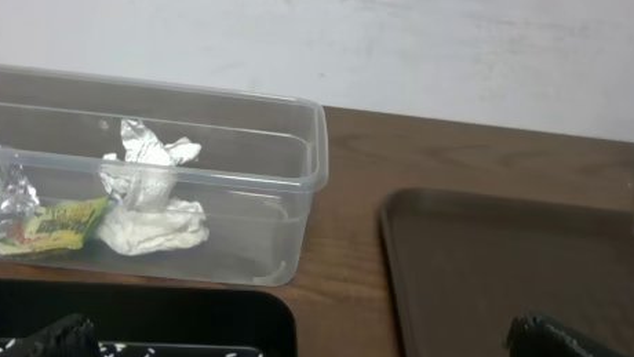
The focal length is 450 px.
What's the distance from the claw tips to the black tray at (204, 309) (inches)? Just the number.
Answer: 7.4
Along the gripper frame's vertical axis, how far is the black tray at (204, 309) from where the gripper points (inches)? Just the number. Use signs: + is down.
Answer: 4.6
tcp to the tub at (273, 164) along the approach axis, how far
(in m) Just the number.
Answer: 0.289
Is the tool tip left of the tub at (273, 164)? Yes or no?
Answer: no
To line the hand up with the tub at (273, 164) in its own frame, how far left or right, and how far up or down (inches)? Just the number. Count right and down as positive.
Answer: -1.0, 3.6
